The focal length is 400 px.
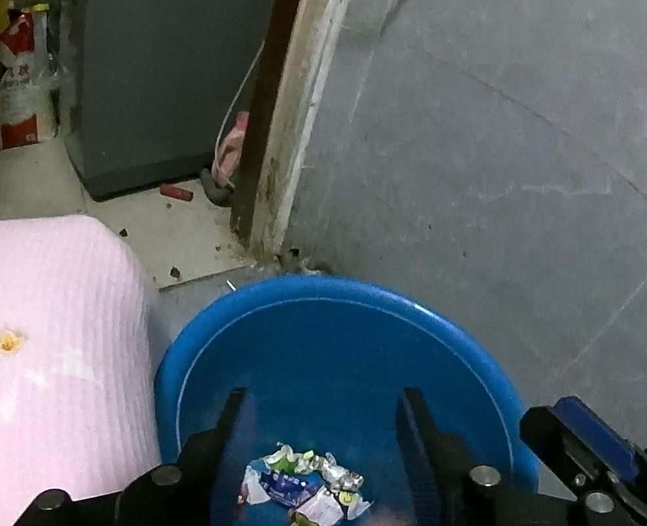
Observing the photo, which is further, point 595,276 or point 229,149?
point 229,149

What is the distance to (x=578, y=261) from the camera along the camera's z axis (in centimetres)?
47.6

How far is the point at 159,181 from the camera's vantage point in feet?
3.450

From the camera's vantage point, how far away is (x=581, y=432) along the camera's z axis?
0.156 metres

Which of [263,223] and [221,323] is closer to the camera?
[221,323]

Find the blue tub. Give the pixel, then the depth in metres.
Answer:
(457, 333), 0.329 metres

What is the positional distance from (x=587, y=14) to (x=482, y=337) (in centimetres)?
53.9

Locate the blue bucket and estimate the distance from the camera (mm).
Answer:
(319,293), 334 mm

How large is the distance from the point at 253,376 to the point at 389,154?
515mm

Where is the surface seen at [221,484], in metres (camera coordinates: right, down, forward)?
(-0.024, 0.050, 0.080)

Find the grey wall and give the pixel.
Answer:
(581, 116)

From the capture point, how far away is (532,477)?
0.223m

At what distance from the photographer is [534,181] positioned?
1.673ft

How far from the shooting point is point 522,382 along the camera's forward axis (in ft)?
1.906

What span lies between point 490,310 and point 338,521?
1.324 ft

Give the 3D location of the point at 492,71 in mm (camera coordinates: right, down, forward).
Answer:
(251, -292, 516)

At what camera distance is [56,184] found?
38.74 inches

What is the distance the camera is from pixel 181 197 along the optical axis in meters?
1.060

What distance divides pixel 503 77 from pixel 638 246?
30.3 cm

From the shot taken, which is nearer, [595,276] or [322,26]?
[595,276]
